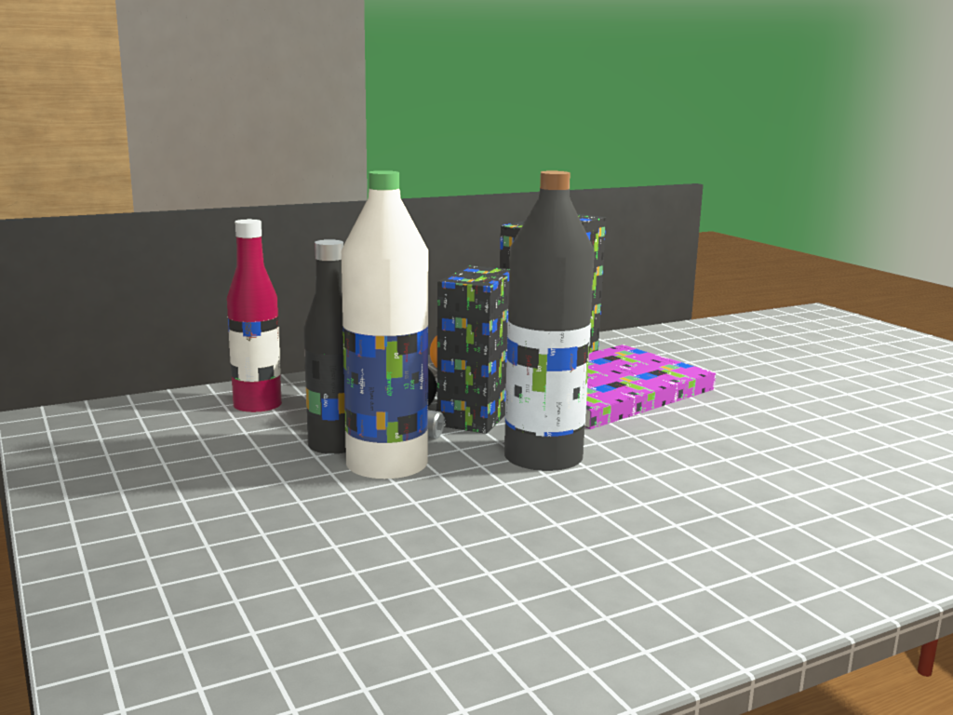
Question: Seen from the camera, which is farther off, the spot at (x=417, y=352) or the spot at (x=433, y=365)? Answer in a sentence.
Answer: That would be the spot at (x=433, y=365).

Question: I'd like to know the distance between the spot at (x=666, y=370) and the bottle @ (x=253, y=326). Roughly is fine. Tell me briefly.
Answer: Best guess: 21in.

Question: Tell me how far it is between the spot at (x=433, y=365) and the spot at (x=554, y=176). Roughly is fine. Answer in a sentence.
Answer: That's roughly 19in.

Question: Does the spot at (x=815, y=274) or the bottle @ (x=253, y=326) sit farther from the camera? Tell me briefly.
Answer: Farther: the spot at (x=815, y=274)

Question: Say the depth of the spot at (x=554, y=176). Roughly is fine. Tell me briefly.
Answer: Somewhere near 38in.

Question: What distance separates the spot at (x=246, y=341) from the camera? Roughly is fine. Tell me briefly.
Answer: 45in from the camera.

